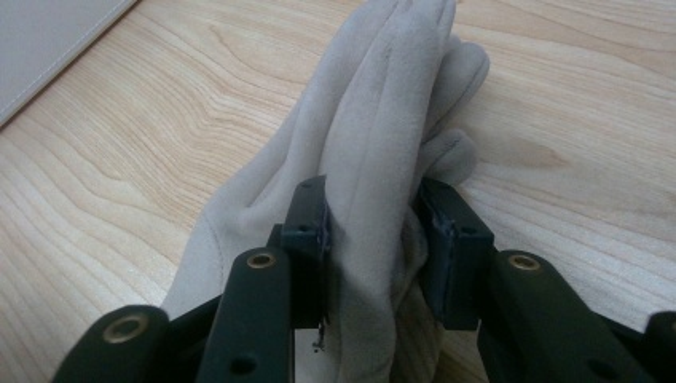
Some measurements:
A string stretched from point (563, 146) to the glove at (381, 96) would measure 7.7 centimeters.
The depth of the glove at (381, 96) is 8.5 centimeters.
Taking depth into account, point (109, 366) and point (410, 47) are 8.4 centimeters apart.
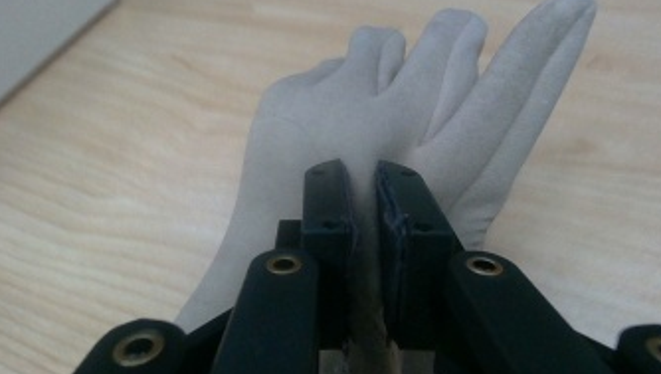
A string stretched from point (123, 212) to the glove at (363, 121) would measure 12.4 centimeters.
The depth of the glove at (363, 121) is 12.4 centimeters.
Taking depth into account, point (568, 276) and point (470, 34) are 9.5 centimeters apart.
